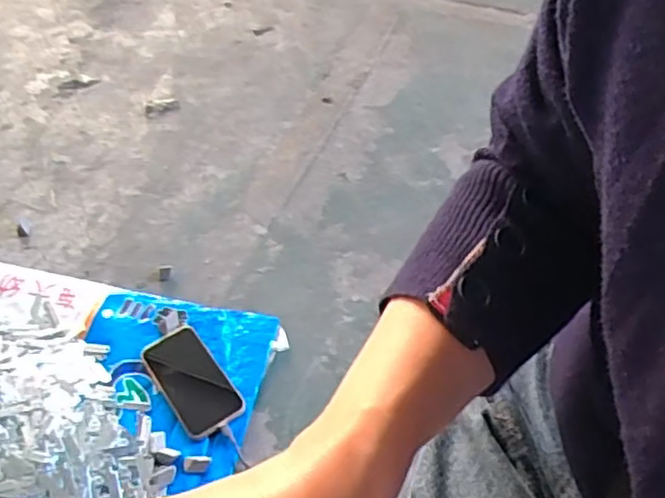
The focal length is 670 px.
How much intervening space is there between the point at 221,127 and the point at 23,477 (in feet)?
2.090

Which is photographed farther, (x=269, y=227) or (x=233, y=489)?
(x=269, y=227)

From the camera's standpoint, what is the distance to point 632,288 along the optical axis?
0.193m

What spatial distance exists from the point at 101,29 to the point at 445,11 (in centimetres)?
70.2

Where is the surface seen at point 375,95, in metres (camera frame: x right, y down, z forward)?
(0.075, -0.268, 1.172)

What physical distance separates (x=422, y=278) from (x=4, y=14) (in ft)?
4.710

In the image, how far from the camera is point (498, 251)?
27.1 cm

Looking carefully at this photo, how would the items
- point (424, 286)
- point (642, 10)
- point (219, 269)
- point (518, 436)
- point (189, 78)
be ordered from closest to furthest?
point (642, 10) < point (424, 286) < point (518, 436) < point (219, 269) < point (189, 78)

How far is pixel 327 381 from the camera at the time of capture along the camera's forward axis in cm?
81.9

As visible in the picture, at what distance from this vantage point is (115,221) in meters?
1.002

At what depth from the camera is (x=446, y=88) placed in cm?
120.4

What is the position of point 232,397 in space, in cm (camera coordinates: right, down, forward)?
(-11.9, 17.7, 79.6)

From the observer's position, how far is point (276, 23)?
1323 mm

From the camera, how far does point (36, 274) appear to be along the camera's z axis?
92.9cm

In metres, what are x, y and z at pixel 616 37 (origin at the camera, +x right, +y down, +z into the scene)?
(0.078, -0.058, 0.183)

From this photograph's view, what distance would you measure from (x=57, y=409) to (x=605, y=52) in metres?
0.737

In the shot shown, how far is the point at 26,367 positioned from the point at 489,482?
0.670 m

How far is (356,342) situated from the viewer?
854 millimetres

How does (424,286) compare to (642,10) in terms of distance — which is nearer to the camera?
(642,10)

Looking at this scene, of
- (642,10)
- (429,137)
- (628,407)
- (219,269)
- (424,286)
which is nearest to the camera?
(642,10)

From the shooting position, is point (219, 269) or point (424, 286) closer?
point (424, 286)

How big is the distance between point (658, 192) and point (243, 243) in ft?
2.680

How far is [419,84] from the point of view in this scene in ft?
3.975
